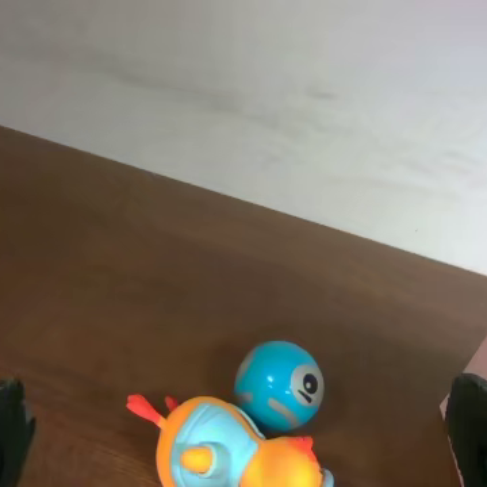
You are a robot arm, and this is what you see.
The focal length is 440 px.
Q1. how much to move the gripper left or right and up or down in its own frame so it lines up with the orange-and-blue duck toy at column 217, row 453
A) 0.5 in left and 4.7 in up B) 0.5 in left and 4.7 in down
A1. B

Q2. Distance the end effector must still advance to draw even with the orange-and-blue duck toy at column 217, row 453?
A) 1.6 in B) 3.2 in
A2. B

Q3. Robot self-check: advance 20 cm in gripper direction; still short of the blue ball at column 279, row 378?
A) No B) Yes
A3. A

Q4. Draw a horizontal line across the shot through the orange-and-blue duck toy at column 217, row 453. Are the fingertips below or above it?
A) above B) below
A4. A

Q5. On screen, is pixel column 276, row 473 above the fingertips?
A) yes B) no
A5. B

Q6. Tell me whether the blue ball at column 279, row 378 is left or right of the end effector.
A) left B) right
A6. B

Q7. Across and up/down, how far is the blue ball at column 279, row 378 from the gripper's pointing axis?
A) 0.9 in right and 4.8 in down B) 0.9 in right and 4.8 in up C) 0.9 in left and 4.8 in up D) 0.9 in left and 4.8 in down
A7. A

